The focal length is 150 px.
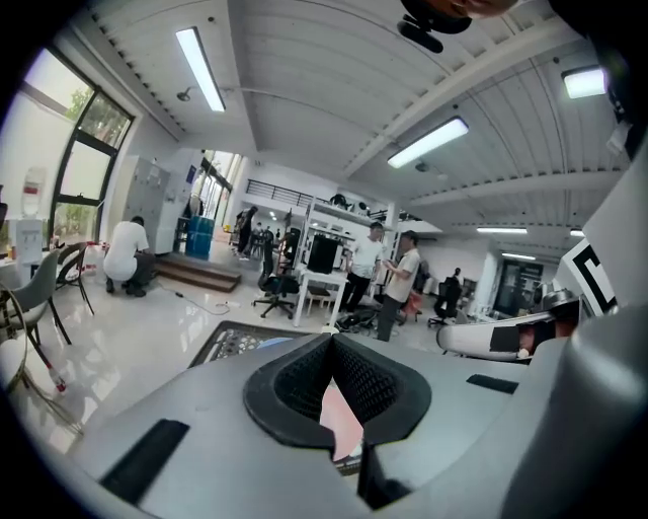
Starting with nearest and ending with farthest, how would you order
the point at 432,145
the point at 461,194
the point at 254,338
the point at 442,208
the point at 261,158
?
the point at 254,338 → the point at 432,145 → the point at 461,194 → the point at 261,158 → the point at 442,208

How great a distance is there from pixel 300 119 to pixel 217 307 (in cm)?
286.1

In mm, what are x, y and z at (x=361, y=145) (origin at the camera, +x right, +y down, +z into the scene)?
(532, -1815, 2115)

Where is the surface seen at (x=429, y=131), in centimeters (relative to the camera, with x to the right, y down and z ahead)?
(105.3, -132.8, 115.1)

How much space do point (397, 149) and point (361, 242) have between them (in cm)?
156.8

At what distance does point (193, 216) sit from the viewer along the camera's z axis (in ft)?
9.508

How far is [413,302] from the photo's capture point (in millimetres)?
2675

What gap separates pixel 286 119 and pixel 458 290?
421.5cm

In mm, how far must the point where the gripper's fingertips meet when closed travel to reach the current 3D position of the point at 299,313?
1923

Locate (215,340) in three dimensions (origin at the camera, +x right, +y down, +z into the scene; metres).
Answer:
(-0.453, 0.326, 0.487)

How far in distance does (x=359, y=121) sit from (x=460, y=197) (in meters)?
2.303

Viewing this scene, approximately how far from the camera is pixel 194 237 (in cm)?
299.0

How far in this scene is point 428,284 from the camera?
16.855ft

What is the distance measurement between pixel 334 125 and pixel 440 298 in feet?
11.983

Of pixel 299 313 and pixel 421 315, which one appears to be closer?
pixel 299 313

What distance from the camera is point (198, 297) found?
1.757 metres

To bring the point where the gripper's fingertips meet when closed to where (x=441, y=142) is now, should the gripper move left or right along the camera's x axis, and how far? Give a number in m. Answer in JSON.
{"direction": "right", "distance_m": 1.171}

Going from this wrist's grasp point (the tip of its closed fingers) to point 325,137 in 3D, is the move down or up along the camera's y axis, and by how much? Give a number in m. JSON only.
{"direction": "up", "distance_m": 1.997}

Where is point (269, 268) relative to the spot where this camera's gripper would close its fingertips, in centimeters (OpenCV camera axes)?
(-83.7, 8.5, 196.8)

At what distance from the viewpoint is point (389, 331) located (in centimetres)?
167.9

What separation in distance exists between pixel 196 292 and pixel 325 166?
3276 mm

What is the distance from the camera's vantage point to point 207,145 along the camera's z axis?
2.239 metres

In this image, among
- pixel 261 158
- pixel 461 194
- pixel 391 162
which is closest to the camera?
pixel 391 162

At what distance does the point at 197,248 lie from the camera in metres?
3.059

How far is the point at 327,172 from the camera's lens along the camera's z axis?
117.27 inches

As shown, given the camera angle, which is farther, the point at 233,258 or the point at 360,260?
the point at 233,258

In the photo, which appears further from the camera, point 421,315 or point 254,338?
point 421,315
